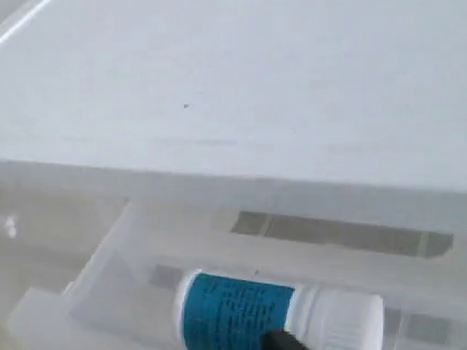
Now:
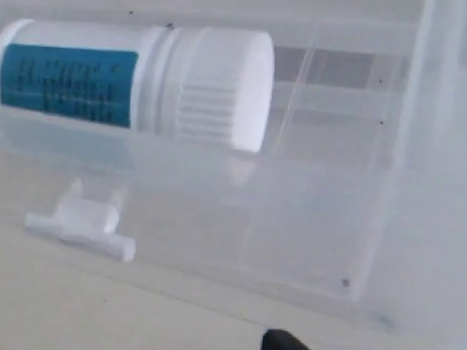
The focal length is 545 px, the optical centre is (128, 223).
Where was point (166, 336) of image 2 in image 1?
out of view
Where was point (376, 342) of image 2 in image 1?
out of view
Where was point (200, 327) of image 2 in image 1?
out of view
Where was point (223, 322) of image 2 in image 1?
out of view
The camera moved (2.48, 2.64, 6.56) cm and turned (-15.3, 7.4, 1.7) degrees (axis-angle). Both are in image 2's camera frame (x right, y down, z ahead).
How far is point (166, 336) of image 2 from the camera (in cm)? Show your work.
Match in image 1: out of view, so can't triangulate
Depth ≈ 30.1 cm
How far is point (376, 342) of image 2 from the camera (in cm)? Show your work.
Match in image 1: out of view, so can't triangulate
Depth ≈ 27.1 cm
